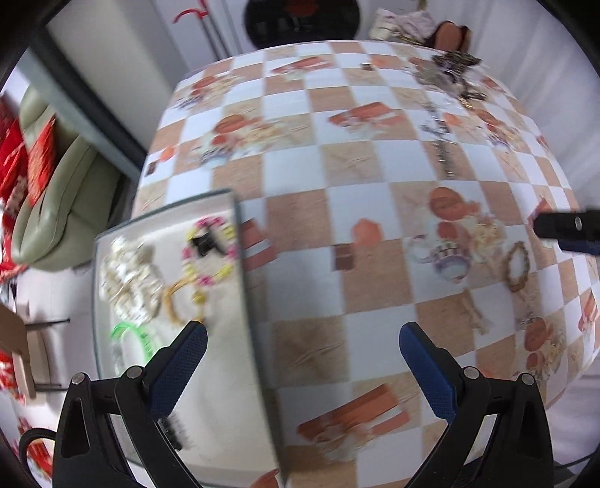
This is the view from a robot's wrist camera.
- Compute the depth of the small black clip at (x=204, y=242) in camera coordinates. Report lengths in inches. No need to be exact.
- 8 inches.
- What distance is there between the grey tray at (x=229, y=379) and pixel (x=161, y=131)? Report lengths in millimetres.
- Just about 388 millimetres.
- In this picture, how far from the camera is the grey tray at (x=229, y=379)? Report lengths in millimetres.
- It's roughly 186 millimetres from the lens.
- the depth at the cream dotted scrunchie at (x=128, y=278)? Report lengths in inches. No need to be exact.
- It's about 7 inches away.
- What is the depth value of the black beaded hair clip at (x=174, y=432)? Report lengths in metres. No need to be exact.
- It's about 0.17 metres away.
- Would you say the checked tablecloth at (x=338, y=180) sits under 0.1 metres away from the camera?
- No
